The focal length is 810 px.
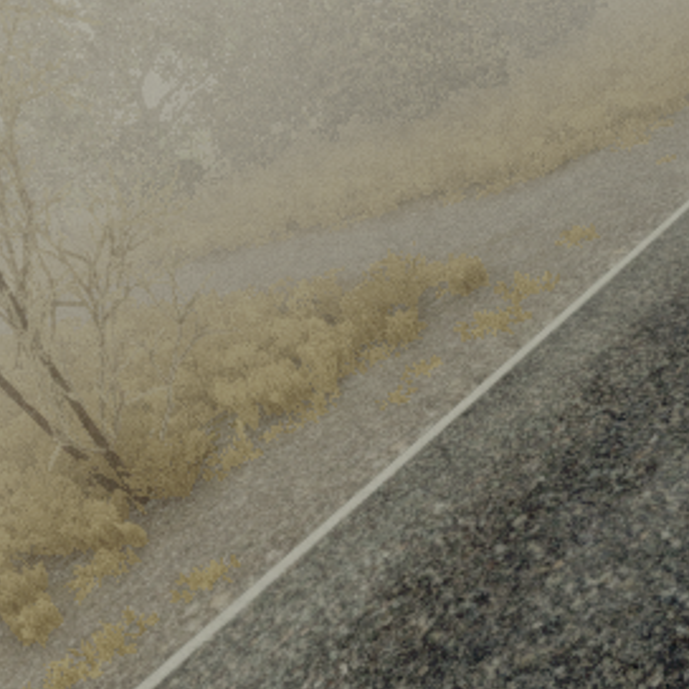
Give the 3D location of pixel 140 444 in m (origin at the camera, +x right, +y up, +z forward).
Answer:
(-2.00, -0.99, 8.92)

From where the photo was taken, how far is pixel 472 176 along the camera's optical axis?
15681mm

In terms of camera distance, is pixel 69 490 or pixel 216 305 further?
pixel 216 305

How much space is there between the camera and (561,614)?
458 cm

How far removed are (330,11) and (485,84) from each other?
4.66 m

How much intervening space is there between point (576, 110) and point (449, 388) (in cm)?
1026

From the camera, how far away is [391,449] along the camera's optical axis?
7.57 m

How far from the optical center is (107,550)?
25.6 feet

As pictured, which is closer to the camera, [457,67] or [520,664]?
[520,664]

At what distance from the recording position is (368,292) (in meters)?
9.77

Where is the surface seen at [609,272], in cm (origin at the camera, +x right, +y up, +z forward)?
(299, 82, 870)

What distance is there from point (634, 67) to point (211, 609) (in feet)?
54.1

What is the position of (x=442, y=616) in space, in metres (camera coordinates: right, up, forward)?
(0.63, -1.66, 5.04)

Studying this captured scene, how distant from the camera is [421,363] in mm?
8787

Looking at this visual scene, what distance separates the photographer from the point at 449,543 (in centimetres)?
566

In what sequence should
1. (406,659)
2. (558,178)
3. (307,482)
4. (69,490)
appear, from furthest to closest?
(558,178) > (69,490) > (307,482) > (406,659)

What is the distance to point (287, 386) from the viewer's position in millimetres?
9308

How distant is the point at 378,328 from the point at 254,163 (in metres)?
18.4

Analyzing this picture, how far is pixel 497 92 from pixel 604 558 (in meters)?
18.8

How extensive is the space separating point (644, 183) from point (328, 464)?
672cm

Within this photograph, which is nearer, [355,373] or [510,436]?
[510,436]

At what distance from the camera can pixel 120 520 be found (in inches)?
324

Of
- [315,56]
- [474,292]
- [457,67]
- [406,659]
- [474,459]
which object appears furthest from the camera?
[315,56]
